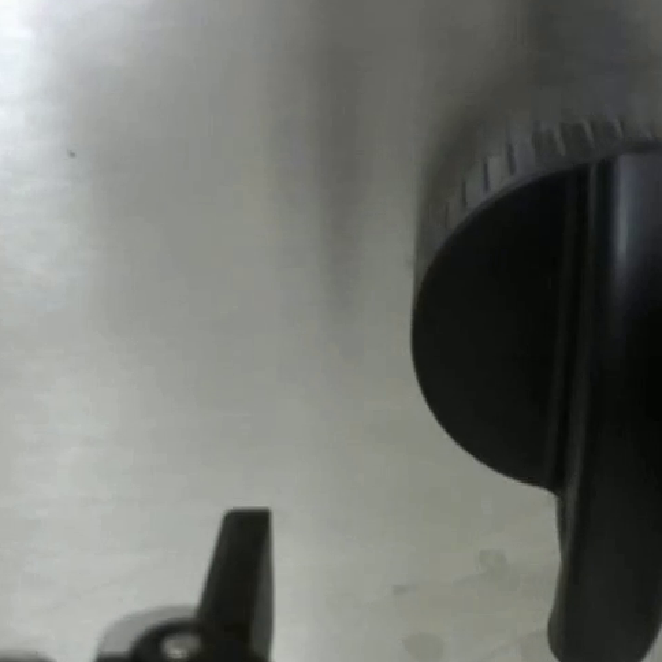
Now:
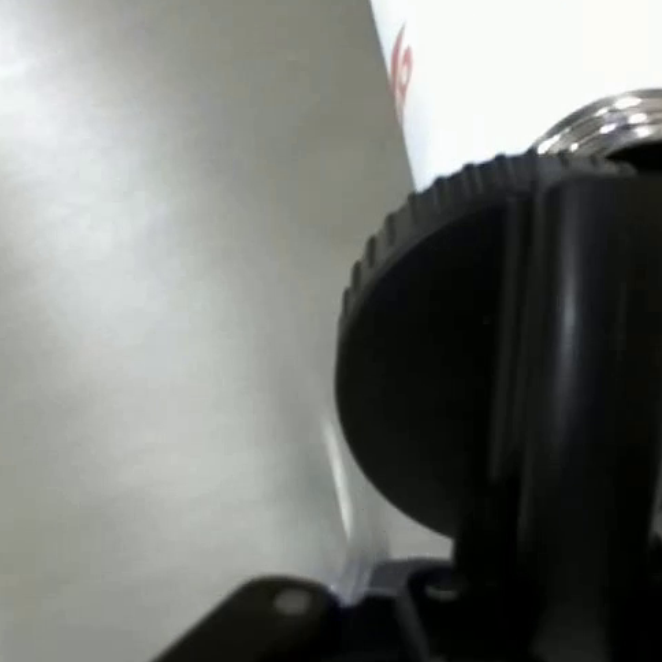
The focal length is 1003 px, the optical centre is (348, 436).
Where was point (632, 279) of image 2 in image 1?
moved
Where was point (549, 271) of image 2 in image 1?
moved
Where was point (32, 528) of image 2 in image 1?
out of view
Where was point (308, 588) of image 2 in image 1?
on the gripper
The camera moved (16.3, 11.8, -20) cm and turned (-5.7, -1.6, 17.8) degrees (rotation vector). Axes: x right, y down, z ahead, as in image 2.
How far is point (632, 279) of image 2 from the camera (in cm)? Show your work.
Match in image 1: it moved, so can't triangulate
Depth by eye: about 12.6 cm
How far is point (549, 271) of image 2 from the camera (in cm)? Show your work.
Match in image 1: it moved, so can't triangulate
Depth by eye: about 12.9 cm
